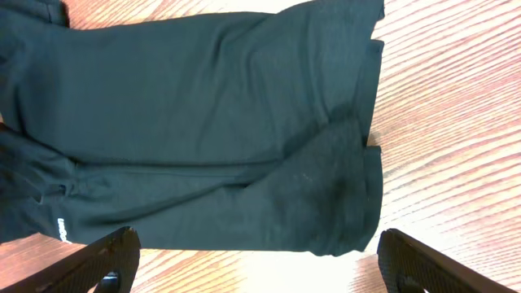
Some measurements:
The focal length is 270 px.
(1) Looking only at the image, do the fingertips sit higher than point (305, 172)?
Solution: no
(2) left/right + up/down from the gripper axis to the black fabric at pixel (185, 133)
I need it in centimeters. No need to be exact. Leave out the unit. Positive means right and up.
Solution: (-9, -5)
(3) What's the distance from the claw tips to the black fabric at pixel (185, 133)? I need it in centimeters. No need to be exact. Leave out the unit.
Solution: 26
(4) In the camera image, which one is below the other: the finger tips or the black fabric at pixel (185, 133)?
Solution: the finger tips
